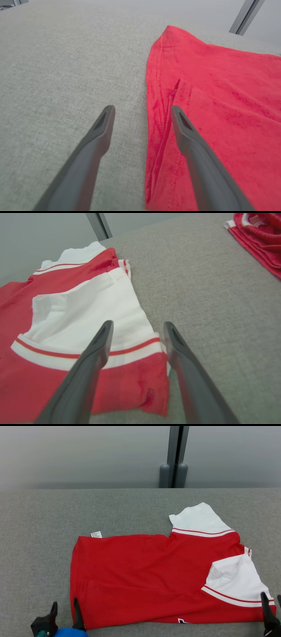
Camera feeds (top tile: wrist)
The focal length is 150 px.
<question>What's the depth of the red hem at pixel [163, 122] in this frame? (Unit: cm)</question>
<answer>about 13.6cm</answer>
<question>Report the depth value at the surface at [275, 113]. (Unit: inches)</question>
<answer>about 6.0in</answer>
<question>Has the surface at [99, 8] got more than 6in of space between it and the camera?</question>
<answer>yes</answer>
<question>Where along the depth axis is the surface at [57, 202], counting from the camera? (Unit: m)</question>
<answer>about 0.057m</answer>
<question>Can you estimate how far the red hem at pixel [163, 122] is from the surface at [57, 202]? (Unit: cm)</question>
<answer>about 9.7cm</answer>
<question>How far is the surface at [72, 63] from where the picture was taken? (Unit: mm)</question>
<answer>about 180mm</answer>
